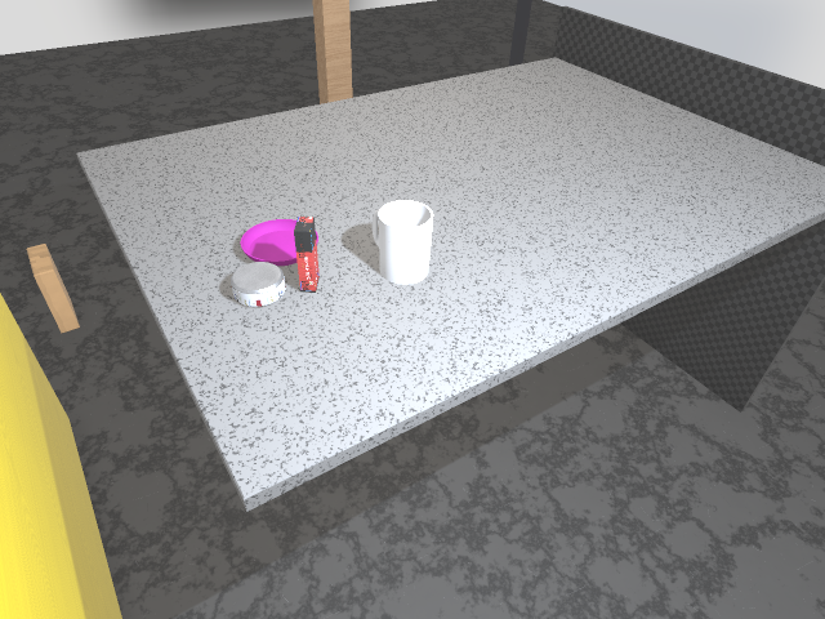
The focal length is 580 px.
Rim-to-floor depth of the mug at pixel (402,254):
4.3 inches
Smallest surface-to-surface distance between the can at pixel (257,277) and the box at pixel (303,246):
1.0 inches
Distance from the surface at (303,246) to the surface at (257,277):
3.9 inches
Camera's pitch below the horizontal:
40 deg
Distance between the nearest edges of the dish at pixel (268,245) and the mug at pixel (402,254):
4.0 inches
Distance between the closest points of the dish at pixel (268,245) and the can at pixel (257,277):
0.6 inches
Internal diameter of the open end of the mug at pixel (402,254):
3.2 inches
